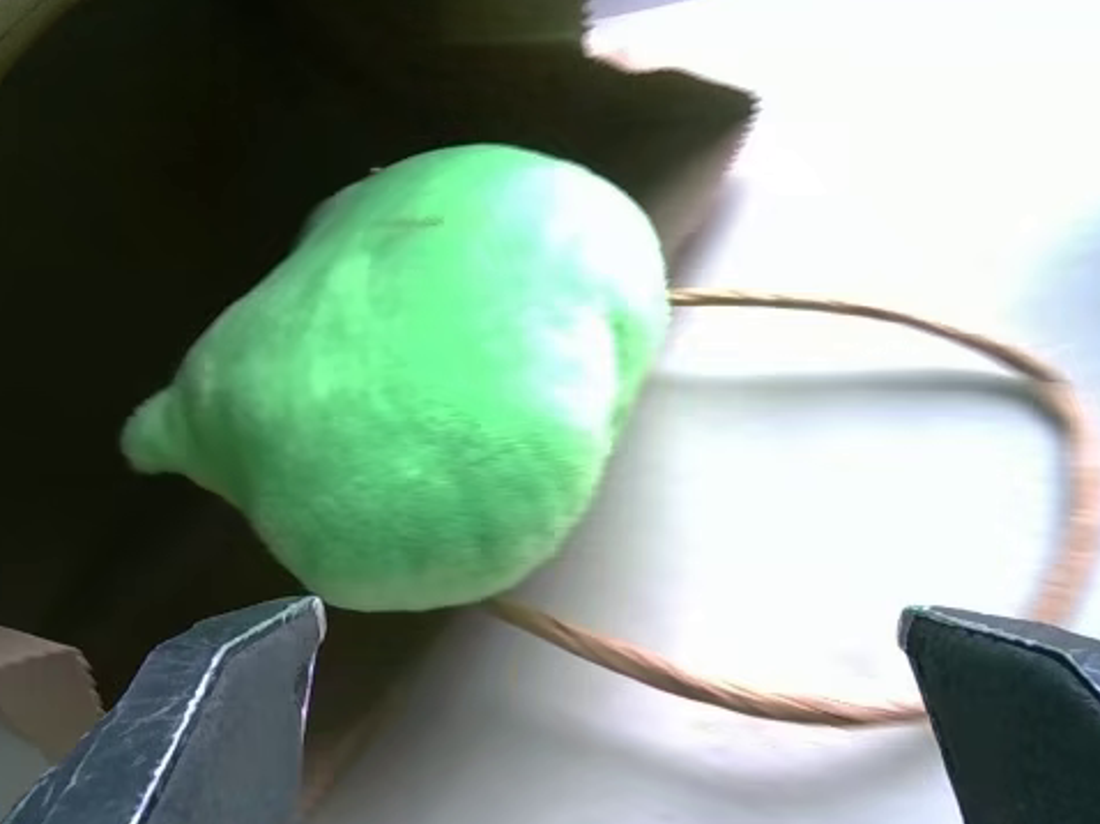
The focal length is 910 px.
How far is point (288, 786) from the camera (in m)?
0.087
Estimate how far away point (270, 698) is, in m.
0.083
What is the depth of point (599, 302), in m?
0.147
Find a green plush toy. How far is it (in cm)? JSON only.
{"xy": [408, 378], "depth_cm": 13.5}
